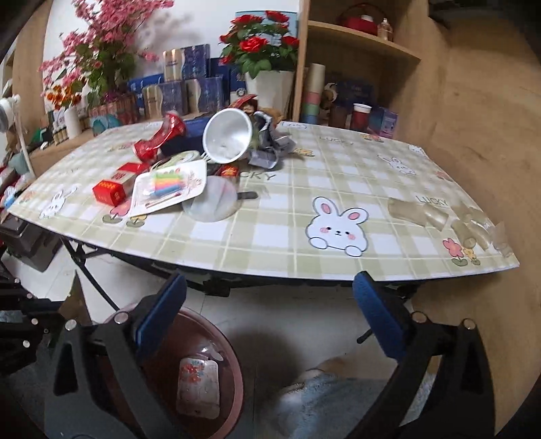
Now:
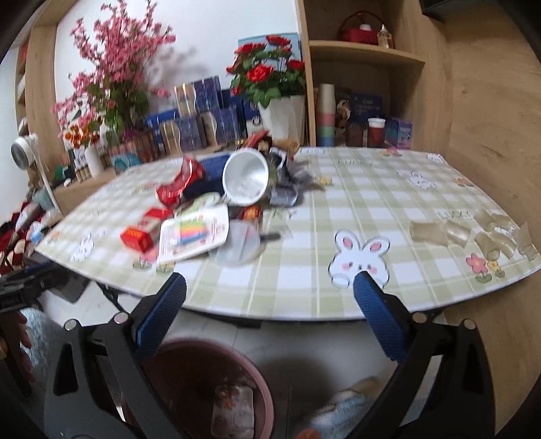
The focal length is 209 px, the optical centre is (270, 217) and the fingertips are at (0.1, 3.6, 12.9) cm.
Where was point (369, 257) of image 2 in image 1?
[347, 225]
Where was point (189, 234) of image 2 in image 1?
[164, 186]
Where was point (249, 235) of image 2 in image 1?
[226, 190]
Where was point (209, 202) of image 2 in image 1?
[188, 158]
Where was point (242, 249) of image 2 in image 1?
[218, 203]
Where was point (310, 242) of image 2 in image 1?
[287, 204]
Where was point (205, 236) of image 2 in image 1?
[180, 189]
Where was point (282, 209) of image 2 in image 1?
[261, 172]
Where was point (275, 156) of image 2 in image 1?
[259, 119]
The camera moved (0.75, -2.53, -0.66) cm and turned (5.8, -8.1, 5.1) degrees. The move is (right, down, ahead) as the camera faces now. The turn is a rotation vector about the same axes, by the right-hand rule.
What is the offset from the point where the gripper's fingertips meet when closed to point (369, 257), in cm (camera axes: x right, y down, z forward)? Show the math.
Match in image 1: (347, 225)
Lens distortion: too large to triangulate
Estimated depth ≈ 22.4 cm
Right of the camera ≈ 11.6 cm
Down from the camera ≈ 4.8 cm
From the fingertips = (right, down, depth) - fingertips = (11.6, 4.8, 22.4) - (0.1, 3.6, 12.9) = (11.5, 1.2, 9.5) cm
Between the fingers? no
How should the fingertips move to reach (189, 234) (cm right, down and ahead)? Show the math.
Match in image 1: (164, 186)
Lens distortion: too large to triangulate
Estimated depth ≈ 25.7 cm
Right of the camera ≈ -10.6 cm
Down from the camera ≈ 2.3 cm
From the fingertips = (right, down, depth) - fingertips = (-10.6, 2.3, 25.7) - (0.1, 3.6, 12.9) = (-10.7, -1.3, 12.8) cm
Between the fingers? no
